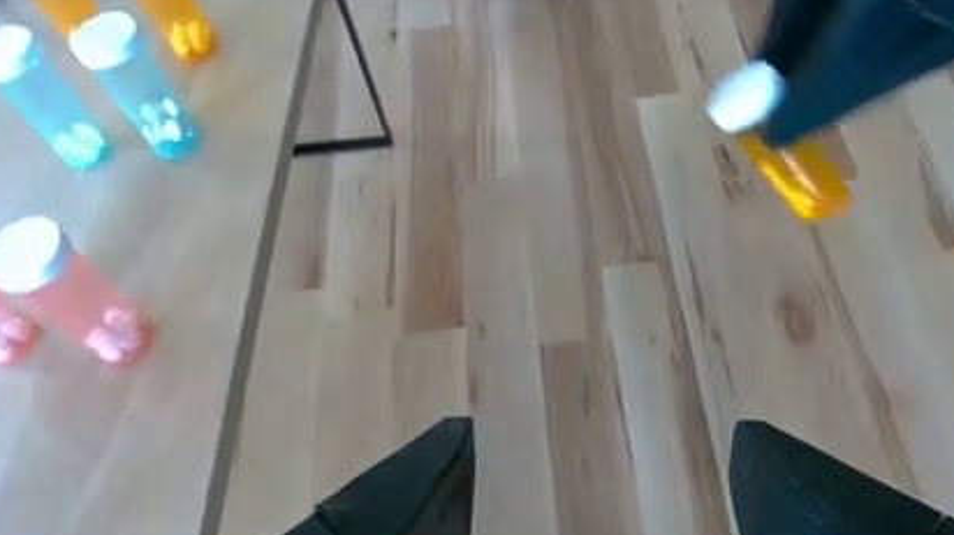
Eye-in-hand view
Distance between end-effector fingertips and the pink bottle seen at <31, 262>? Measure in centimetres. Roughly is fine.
23 centimeters
